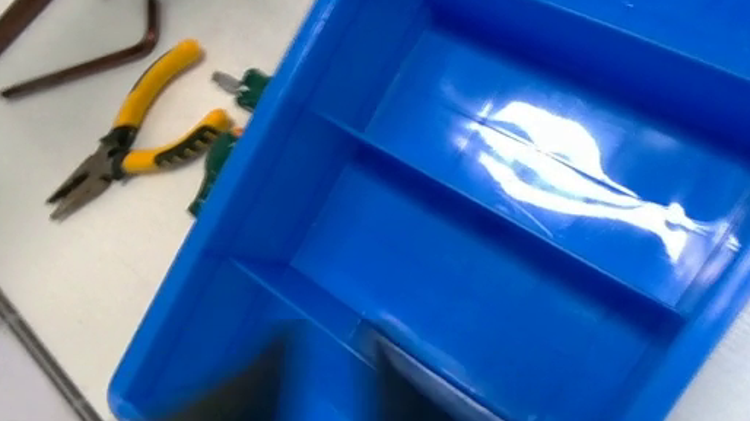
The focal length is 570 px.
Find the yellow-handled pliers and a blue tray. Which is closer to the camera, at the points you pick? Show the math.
Yellow-handled pliers: pixel (114, 162), depth ~ 38.7 cm
Blue tray: pixel (526, 158), depth ~ 28.4 cm
Depths: 28.4 < 38.7
Answer: blue tray
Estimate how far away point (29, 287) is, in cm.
42.7
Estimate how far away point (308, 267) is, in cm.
32.9
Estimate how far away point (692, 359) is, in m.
0.180
